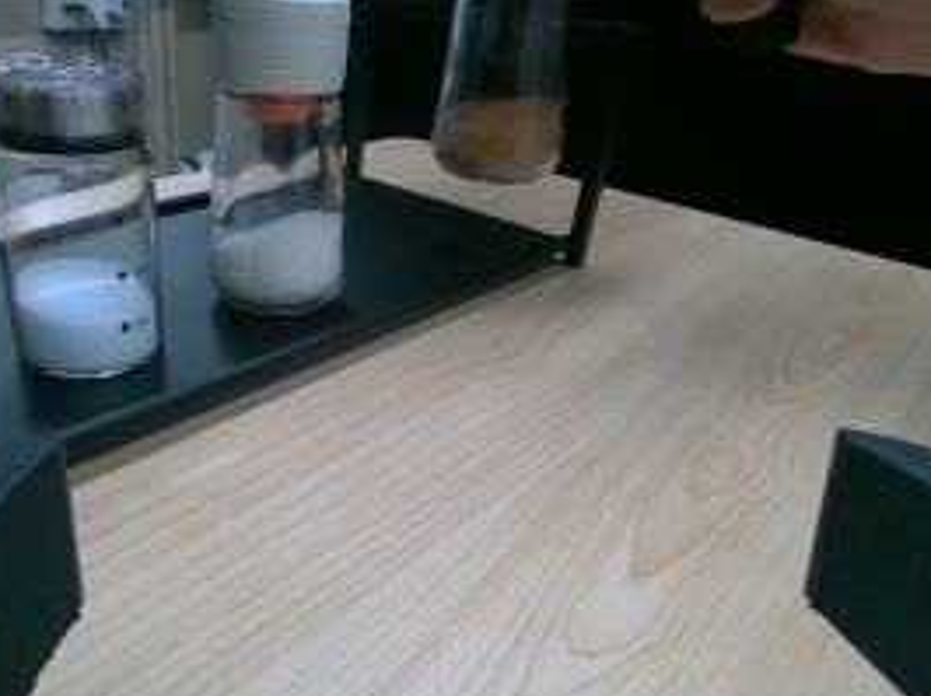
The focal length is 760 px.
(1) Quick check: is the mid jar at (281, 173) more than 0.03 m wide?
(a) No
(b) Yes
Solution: b
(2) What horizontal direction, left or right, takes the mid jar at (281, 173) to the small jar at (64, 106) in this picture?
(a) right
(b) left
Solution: b
